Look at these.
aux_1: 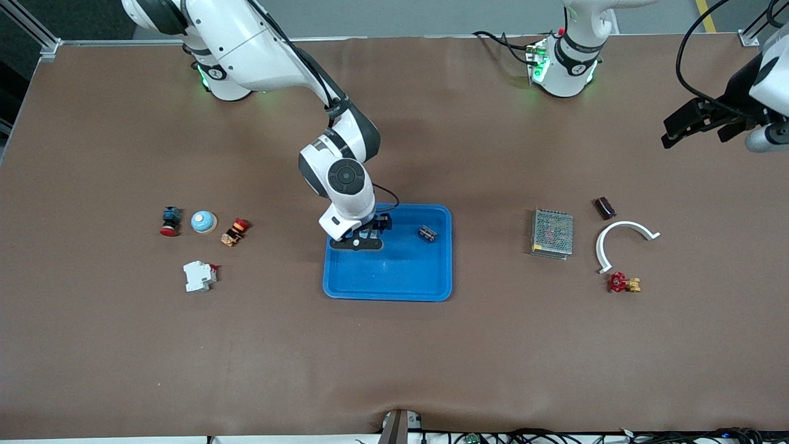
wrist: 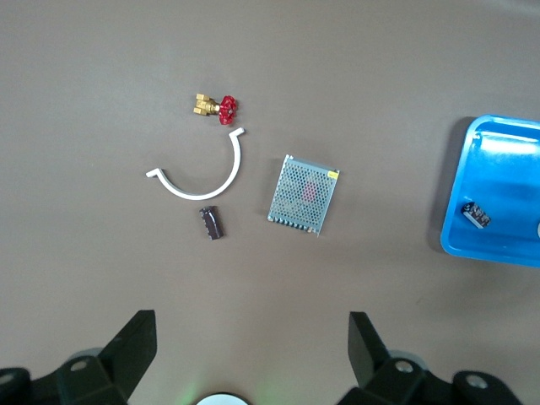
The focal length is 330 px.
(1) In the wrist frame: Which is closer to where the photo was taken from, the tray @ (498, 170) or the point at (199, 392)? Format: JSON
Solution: {"value": "tray @ (498, 170)"}
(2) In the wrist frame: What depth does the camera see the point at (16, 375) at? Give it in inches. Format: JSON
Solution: {"value_in": 3.9}
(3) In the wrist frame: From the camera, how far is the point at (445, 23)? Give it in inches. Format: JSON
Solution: {"value_in": 22.6}
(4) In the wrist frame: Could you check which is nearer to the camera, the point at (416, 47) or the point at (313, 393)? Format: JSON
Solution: {"value": "point at (416, 47)"}
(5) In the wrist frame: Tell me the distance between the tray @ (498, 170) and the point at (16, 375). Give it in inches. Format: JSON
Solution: {"value_in": 28.9}
